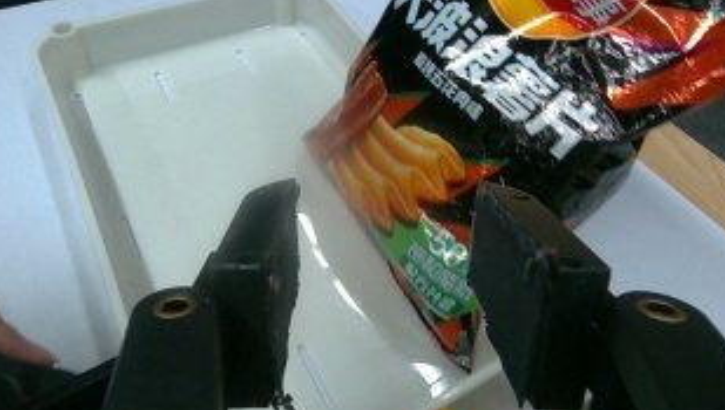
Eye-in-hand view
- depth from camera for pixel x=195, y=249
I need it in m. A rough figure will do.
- 0.28 metres
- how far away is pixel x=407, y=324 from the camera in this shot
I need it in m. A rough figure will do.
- 0.27 metres
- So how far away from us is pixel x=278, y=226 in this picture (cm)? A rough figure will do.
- 8 centimetres
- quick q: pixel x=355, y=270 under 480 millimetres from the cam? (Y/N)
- Y
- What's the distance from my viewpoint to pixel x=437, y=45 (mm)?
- 219 millimetres
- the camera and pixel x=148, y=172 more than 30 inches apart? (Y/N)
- N
